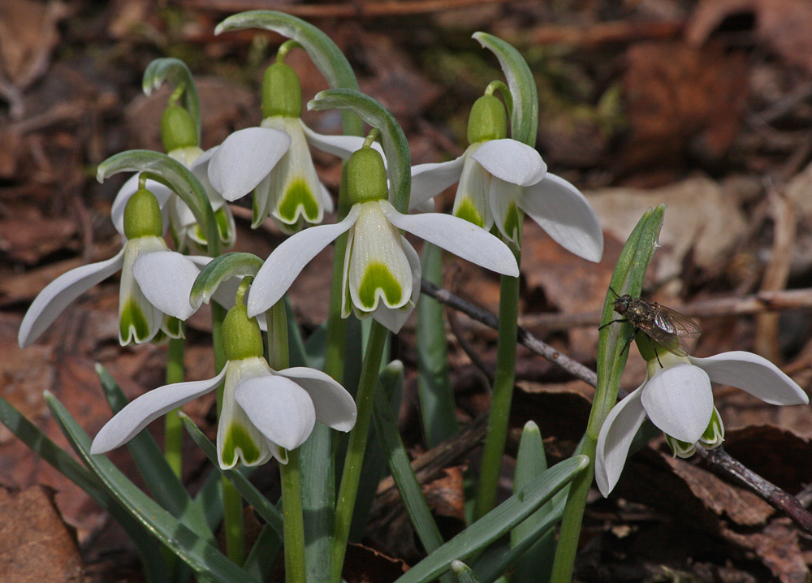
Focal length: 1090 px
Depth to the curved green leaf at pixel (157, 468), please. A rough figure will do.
Close to 15 centimetres.
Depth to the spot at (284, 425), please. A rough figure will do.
Close to 11 centimetres.
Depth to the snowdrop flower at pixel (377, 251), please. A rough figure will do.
Close to 12 centimetres.
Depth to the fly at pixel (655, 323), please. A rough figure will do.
Close to 12 centimetres.
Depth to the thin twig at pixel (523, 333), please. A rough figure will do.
Close to 15 centimetres.
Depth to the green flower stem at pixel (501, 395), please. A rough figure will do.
Close to 14 centimetres.
